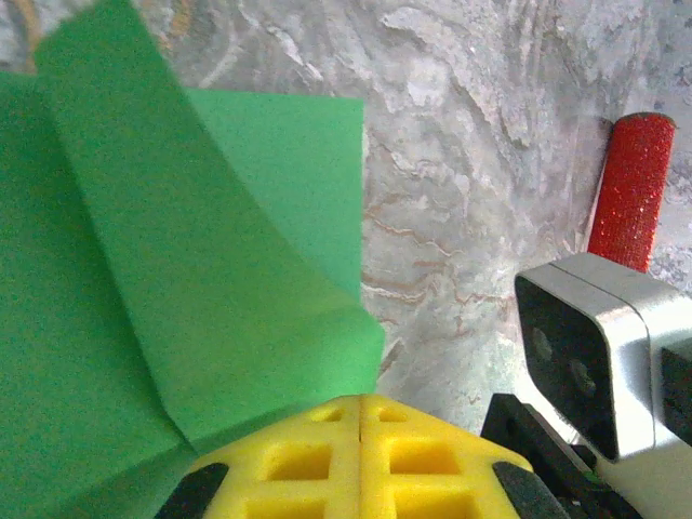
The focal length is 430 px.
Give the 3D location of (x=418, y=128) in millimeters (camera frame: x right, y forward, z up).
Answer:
(21, 133, 41)

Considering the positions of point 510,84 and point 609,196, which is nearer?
point 510,84

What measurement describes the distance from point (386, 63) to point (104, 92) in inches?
3.01

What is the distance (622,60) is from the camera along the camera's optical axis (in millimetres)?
313

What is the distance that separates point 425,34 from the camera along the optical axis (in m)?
0.127

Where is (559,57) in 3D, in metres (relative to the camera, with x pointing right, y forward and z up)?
(0.106, 0.214, 0.103)

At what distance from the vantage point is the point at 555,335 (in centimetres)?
11.5

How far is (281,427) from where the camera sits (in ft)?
0.245

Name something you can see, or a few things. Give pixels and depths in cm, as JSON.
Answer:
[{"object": "red cylinder", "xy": [629, 189], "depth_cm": 29.7}]

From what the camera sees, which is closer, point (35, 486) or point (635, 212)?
point (35, 486)

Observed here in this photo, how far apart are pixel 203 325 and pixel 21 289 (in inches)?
1.05

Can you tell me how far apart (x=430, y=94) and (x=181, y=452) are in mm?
119

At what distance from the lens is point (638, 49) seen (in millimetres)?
347

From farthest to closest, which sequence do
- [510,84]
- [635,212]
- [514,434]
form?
[635,212], [510,84], [514,434]

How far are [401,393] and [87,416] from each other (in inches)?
4.24

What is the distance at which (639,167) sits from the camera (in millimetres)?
296

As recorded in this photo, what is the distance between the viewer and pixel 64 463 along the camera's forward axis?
67 millimetres

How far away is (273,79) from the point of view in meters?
0.090
